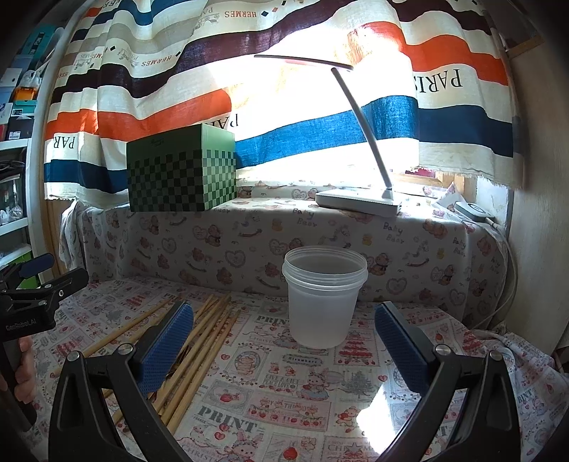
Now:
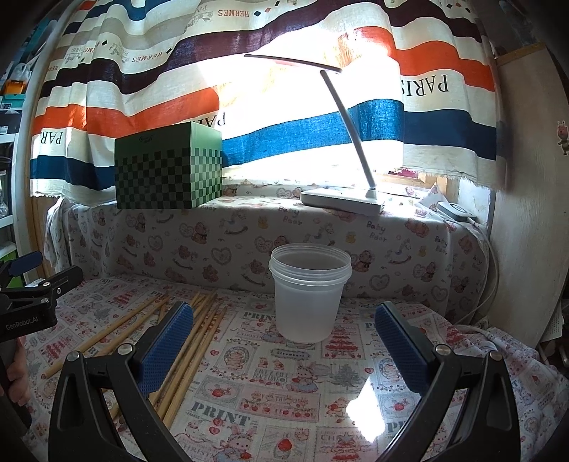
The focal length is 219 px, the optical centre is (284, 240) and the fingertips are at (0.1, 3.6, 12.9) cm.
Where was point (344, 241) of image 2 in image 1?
[360, 243]
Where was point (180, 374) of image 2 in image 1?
[189, 378]
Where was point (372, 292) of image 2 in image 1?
[389, 296]
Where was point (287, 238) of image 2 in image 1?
[302, 241]
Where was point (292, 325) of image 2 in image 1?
[305, 330]
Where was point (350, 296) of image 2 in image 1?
[367, 300]
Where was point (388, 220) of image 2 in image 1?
[406, 221]
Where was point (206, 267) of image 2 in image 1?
[219, 269]
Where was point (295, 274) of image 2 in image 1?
[308, 278]
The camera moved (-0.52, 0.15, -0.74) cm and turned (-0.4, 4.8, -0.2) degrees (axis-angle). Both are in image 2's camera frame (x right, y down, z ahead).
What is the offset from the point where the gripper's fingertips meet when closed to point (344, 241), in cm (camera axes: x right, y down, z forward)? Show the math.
In image 1: (360, 243)
Lens distortion: small
With the camera's turn undone = (360, 243) rotated by (0.4, -4.8, 0.2) degrees = (340, 242)
Disparity in x = 340 - 344 = -4 px, too small to triangulate
Depth by eye ≈ 32.2 cm
Right of the camera ≈ 9.0 cm
Down from the camera ≈ 0.2 cm
Offset = (right, down, depth) - fingertips = (9.0, 0.2, 32.2) - (0.1, 3.6, 12.9) = (8.9, -3.4, 19.3) cm
If I closed now, would that point be between the fingertips? no
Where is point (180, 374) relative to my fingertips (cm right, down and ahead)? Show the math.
In image 1: (189, 378)
Lens distortion: too large to triangulate
Depth by eye ≈ 17.5 cm
Right of the camera ≈ -10.8 cm
Down from the camera ≈ 13.9 cm
Offset = (right, down, depth) - fingertips = (-10.8, 13.9, 17.5) - (0.1, 3.6, 12.9) = (-10.9, 10.3, 4.6) cm
If I closed now, would that point be between the fingertips? no
